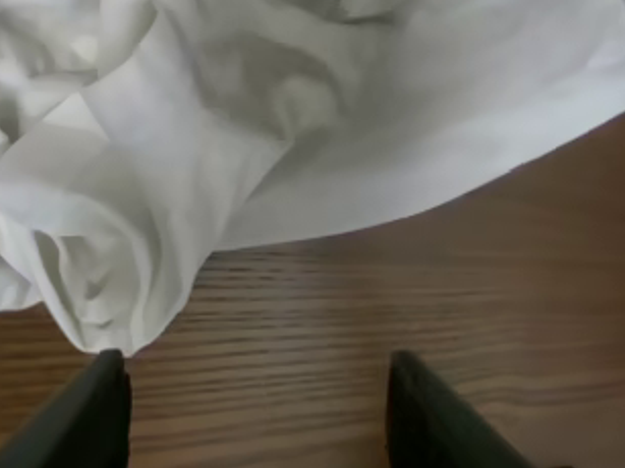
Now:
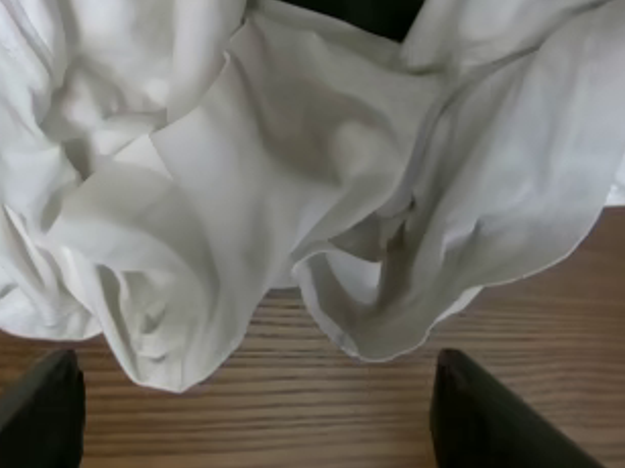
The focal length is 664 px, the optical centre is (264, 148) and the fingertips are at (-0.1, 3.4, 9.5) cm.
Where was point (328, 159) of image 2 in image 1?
[271, 113]
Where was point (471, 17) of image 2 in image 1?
out of view
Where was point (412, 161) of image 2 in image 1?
[357, 112]
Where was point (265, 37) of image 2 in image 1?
out of view
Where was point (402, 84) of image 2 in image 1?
[342, 35]
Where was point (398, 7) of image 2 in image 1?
out of view
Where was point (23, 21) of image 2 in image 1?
out of view
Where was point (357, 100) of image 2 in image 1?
[298, 52]
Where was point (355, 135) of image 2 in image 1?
[298, 87]
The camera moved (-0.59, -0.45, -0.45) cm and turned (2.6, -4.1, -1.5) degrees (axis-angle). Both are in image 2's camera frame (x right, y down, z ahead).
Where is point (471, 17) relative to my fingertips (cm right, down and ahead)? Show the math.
Same point in image 1: out of view, so can't triangulate
Depth ≈ 25.9 cm
Right of the camera = (x - centre x) * depth / focal length = (471 - 264) * 25.9 / 664 = 8.1 cm
Down from the camera = (y - centre y) * depth / focal length = (17 - 148) * 25.9 / 664 = -5.1 cm
From the fingertips = (right, down, depth) - fingertips = (8.1, -5.1, 25.9) - (-0.1, 3.4, 9.5) = (8.2, -8.5, 16.4) cm
If I closed now, would that point be between the fingertips? no
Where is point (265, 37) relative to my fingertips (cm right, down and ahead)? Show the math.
Same point in image 1: out of view, so can't triangulate
Depth ≈ 24.0 cm
Right of the camera = (x - centre x) * depth / focal length = (265 - 264) * 24.0 / 664 = 0.0 cm
Down from the camera = (y - centre y) * depth / focal length = (37 - 148) * 24.0 / 664 = -4.0 cm
From the fingertips = (right, down, depth) - fingertips = (0.0, -4.0, 24.0) - (-0.1, 3.4, 9.5) = (0.1, -7.4, 14.5) cm
If I closed now, would that point be between the fingertips? no
